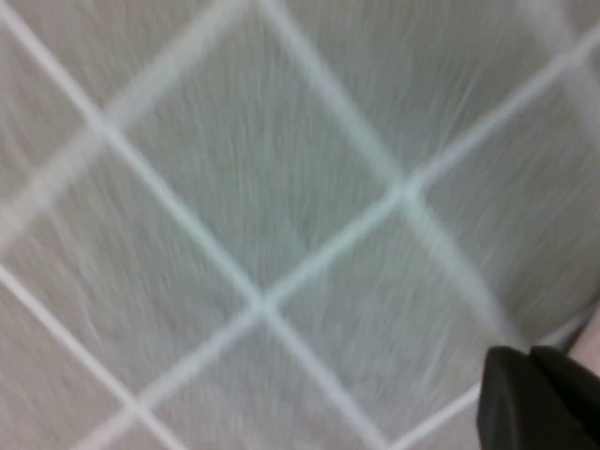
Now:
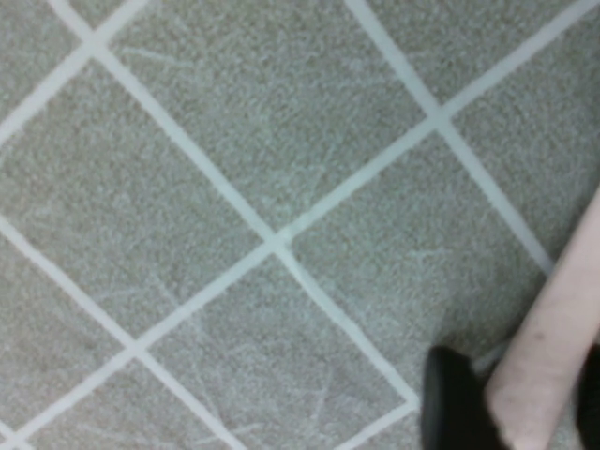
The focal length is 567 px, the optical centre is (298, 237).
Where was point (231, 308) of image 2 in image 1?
[354, 258]
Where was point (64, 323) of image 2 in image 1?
[196, 275]
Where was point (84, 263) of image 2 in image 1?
[221, 215]
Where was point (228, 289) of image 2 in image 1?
[352, 239]
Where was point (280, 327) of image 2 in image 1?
[399, 276]
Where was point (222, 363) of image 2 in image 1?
[342, 313]
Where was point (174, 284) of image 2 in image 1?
[303, 235]
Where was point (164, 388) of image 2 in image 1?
[285, 340]
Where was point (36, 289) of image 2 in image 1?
[173, 241]
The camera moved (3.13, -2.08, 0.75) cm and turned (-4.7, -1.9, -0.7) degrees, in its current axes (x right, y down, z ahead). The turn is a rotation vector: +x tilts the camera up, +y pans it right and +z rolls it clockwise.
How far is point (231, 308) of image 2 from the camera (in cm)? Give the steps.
Same point in image 1: (354, 258)
Lens distortion: small
Corrected for the turn = (354, 258) rotated by (4.7, 1.9, 0.7) degrees = (373, 212)
Shift in x = 373 − 231 = 142 px
Pixels from centre = 373 − 298 = 75 px
Depth = (focal length × move right − pixels from centre × move ahead) / shift = (567 × 3.13 − 75 × 0.75) / 142 = (1774.71 − 56.25) / 142 = 1718.46 / 142 = 12.1 cm
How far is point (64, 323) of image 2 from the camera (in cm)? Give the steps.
Same point in image 1: (196, 275)
Lens distortion: small
Corrected for the turn = (196, 275) rotated by (4.7, 1.9, 0.7) degrees = (215, 227)
Shift in x = 215 − 64 = 151 px
Pixels from centre = 215 − 298 = -83 px
Depth = (focal length × move right − pixels from centre × move ahead) / shift = (567 × 3.13 − (-83) × 0.75) / 151 = (1774.71 − (-62.25)) / 151 = 1836.96 / 151 = 12.2 cm
